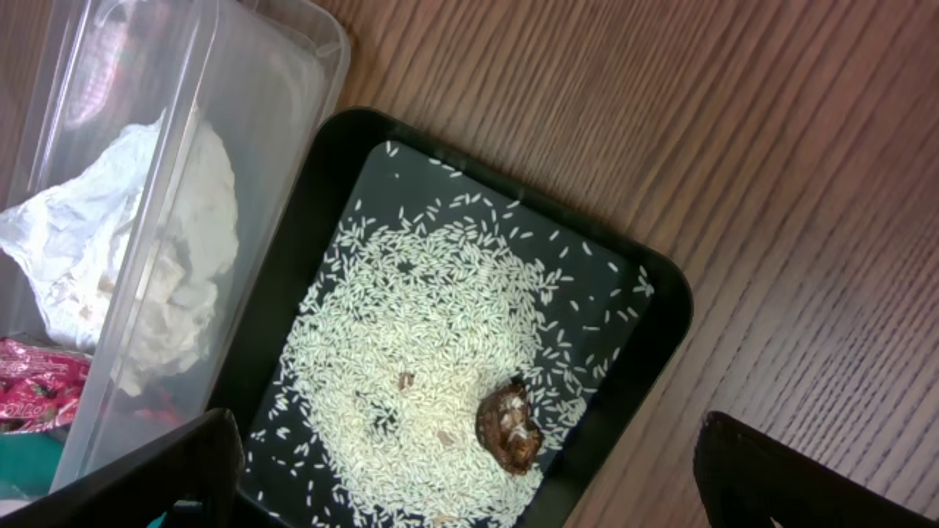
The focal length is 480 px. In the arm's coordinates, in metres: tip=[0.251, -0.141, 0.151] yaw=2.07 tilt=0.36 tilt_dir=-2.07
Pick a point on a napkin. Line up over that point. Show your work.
Napkin: pixel (94, 235)
Spot straight below the gripper: (527, 291)
Gap right in the picture ≈ -0.262 m
Gap up in the picture ≈ 0.025 m
Picture right, in the arm's axes = (cos(yaw), sin(yaw)) = (cos(2.07), sin(2.07)) = (-0.479, 0.878)
Picture up, in the arm's axes = (-sin(yaw), cos(yaw)) = (-0.878, -0.479)
Move = gap right * picture right + gap up * picture up = -0.262 * (-0.479, 0.878) + 0.025 * (-0.878, -0.479) = (0.104, -0.242) m
New position = tip + move = (0.251, -0.141) + (0.104, -0.242) = (0.355, -0.383) m
Length of the move = sqrt(0.104^2 + (-0.242)^2) = 0.263 m
Lined up to begin with (within 0.02 m)? 0.263 >= 0.02, so no
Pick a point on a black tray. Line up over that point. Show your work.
Black tray: pixel (336, 198)
Spot straight below the gripper: (527, 291)
Gap right in the picture ≈ -0.104 m
Gap up in the picture ≈ 0.048 m
Picture right, in the arm's axes = (cos(yaw), sin(yaw)) = (cos(2.07), sin(2.07)) = (-0.479, 0.878)
Picture up, in the arm's axes = (-sin(yaw), cos(yaw)) = (-0.878, -0.479)
Move = gap right * picture right + gap up * picture up = -0.104 * (-0.479, 0.878) + 0.048 * (-0.878, -0.479) = (0.008, -0.114) m
New position = tip + move = (0.251, -0.141) + (0.008, -0.114) = (0.259, -0.255) m
Length of the move = sqrt(0.008^2 + (-0.114)^2) = 0.114 m
Lined up to begin with (within 0.02 m)? 0.114 >= 0.02, so no
